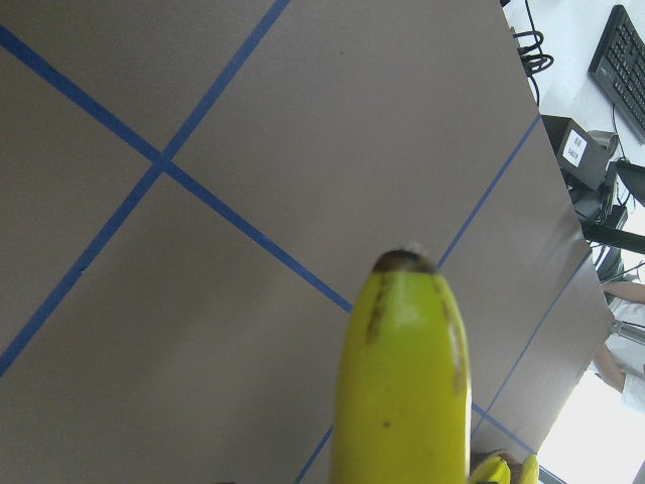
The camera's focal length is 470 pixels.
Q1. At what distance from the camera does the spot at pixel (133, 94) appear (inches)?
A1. about 13.4 inches

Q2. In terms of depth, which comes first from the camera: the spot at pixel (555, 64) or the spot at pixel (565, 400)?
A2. the spot at pixel (555, 64)

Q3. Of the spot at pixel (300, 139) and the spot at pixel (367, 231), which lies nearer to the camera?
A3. the spot at pixel (300, 139)

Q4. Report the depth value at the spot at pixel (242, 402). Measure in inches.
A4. about 19.7 inches

